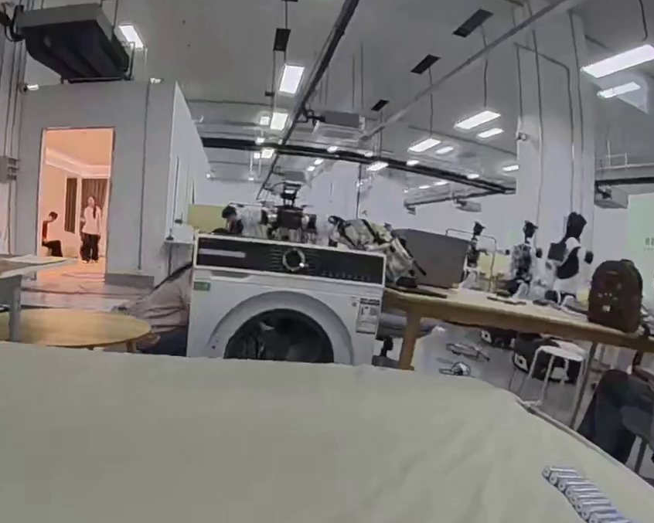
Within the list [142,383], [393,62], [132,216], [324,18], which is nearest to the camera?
[142,383]

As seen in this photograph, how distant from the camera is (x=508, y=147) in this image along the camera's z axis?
8.32m

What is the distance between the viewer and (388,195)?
8448 mm

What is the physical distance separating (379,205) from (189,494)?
26.748 ft

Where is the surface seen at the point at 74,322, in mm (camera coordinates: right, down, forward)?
(-1058, 235, 1628)

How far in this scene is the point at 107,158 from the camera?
19.425 ft

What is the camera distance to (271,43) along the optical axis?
7.80 metres

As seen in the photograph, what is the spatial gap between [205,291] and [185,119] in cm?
624.3

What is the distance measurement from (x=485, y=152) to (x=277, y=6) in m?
4.68

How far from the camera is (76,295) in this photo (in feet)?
14.62

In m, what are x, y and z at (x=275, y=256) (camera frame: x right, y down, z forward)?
(-0.149, -0.016, 1.294)

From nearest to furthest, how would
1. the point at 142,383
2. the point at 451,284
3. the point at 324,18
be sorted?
the point at 142,383 < the point at 451,284 < the point at 324,18

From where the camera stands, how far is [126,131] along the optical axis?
18.569ft

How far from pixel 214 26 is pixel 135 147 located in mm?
3421

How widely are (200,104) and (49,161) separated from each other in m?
3.24

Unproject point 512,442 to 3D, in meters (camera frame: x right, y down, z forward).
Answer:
(0.346, 0.287, 0.705)

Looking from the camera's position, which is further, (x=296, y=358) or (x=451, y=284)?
(x=451, y=284)

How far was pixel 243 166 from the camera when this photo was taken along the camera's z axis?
8.01 m

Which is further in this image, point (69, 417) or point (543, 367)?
point (543, 367)

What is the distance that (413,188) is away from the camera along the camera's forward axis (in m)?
8.54

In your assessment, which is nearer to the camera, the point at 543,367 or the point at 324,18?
the point at 543,367

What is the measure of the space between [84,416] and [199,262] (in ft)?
2.50

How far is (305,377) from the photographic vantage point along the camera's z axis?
0.91 m
